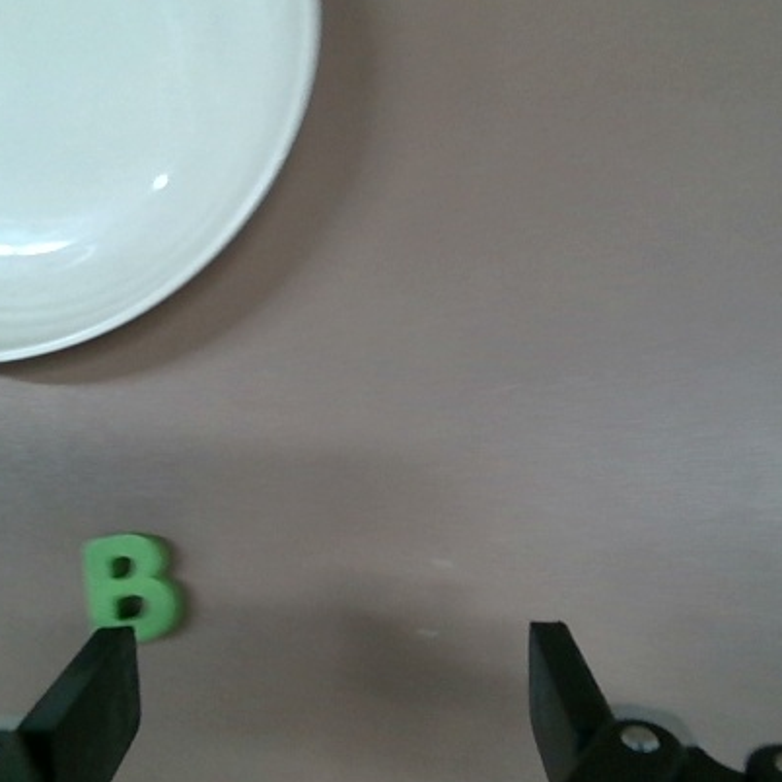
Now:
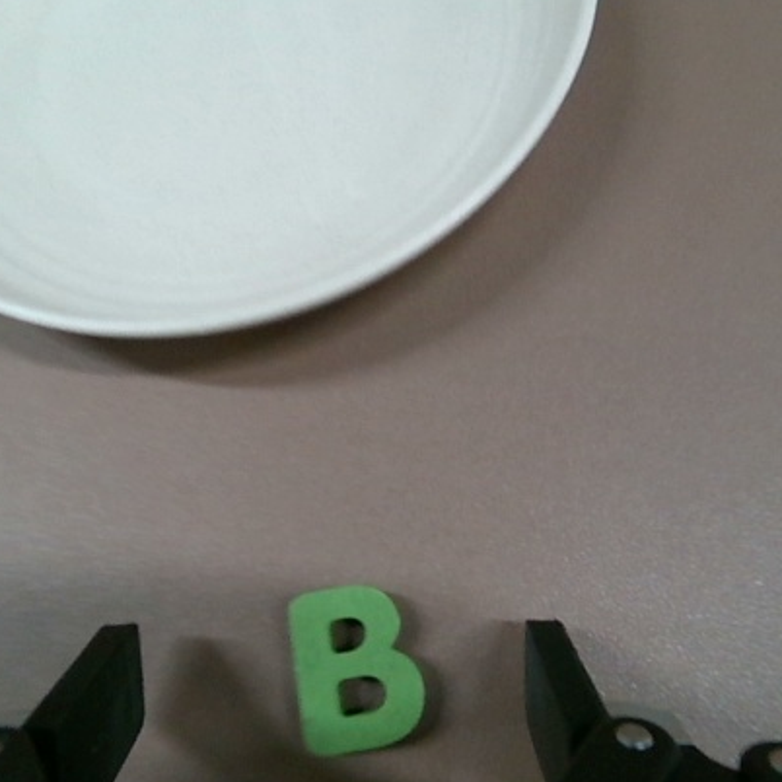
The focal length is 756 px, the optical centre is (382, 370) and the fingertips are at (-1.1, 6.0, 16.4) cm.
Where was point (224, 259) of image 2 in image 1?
[42, 283]
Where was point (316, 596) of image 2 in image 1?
[100, 542]
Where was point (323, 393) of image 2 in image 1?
[124, 390]
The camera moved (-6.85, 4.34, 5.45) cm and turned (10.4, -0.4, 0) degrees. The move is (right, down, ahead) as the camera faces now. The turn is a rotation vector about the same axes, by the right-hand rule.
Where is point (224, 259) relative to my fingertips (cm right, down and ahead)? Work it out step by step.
Same point in image 1: (42, 283)
Lens distortion: small
With the camera's turn undone = (42, 283) rotated by (-10.4, 0.4, 0) degrees = (50, 421)
Parallax in x = 50 − 224 = -174 px
Pixels from centre = 50 − 382 = -332 px
Depth = (focal length × move right − pixels from centre × move ahead) ÷ parallax = (756 × (-6.85) − (-332) × 5.45) ÷ (-174) = (-5178.6 − (-1809.4)) ÷ (-174) = -3369.2 ÷ (-174) = 19.4 cm
Right of the camera = (x − centre x) × depth ÷ focal length = (224 − 382) × 19.4 ÷ 756 = -4.1 cm
Down from the camera = (y − centre y) × depth ÷ focal length = (259 − 370) × 19.4 ÷ 756 = -2.8 cm
From the fingertips = (right, down, depth) − fingertips = (-4.1, -2.8, 19.4) − (-1.1, 6.0, 16.4) = (-3.0, -8.8, 3.0) cm
Between the fingers? no
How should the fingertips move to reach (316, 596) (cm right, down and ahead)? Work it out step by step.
Same point in image 1: (100, 542)
Lens distortion: small
With the camera's turn undone = (100, 542) rotated by (-10.4, 0.4, 0) degrees = (89, 694)
Parallax in x = 89 − 316 = -227 px
Pixels from centre = 89 − 382 = -293 px
Depth = (focal length × move right − pixels from centre × move ahead) ÷ parallax = (756 × (-6.85) − (-293) × 5.45) ÷ (-227) = (-5178.6 − (-1596.85)) ÷ (-227) = -3581.75 ÷ (-227) = 15.8 cm
Right of the camera = (x − centre x) × depth ÷ focal length = (316 − 382) × 15.8 ÷ 756 = -1.4 cm
Down from the camera = (y − centre y) × depth ÷ focal length = (596 − 370) × 15.8 ÷ 756 = 4.7 cm
From the fingertips = (right, down, depth) − fingertips = (-1.4, 4.7, 15.8) − (-1.1, 6.0, 16.4) = (-0.3, -1.3, -0.6) cm
Between the fingers? maybe
